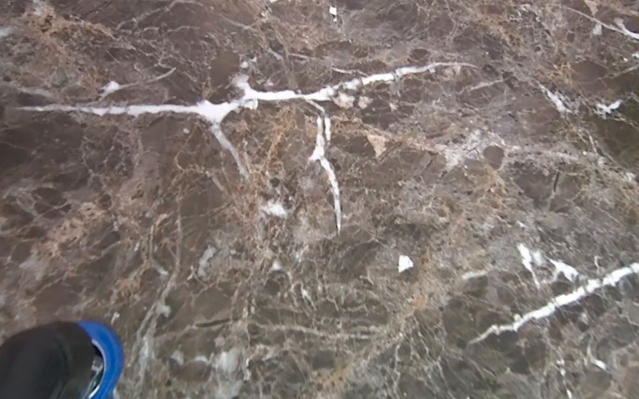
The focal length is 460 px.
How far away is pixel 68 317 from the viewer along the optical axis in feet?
0.765

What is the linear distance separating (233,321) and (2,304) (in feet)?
0.349

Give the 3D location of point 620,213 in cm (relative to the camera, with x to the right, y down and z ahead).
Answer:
(21.7, 1.0, 32.2)

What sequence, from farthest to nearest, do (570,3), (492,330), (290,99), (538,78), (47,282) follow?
(570,3) > (538,78) > (290,99) > (492,330) > (47,282)

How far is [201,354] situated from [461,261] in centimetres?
15.8

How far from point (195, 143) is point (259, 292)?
8.9 centimetres

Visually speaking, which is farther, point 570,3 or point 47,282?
point 570,3

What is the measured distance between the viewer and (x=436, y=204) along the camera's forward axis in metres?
0.293

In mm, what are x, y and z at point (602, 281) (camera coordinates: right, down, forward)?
(189, 51, 300)

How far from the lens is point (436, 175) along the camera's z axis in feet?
0.987

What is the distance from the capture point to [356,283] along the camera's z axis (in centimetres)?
26.6

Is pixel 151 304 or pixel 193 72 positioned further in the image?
pixel 193 72

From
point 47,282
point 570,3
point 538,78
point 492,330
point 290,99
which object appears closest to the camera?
point 47,282

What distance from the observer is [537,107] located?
338 millimetres

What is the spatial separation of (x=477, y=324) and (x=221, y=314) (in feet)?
0.485

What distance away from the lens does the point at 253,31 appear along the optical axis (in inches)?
12.20

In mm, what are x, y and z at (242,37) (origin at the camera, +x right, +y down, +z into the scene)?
(-50, -99, 306)

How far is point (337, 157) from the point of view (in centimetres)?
29.1

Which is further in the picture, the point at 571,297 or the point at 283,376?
the point at 571,297

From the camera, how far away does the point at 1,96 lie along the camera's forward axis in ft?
0.862

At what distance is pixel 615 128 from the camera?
1.141 feet

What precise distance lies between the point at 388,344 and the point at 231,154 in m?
0.137

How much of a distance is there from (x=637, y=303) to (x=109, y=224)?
1.087 feet
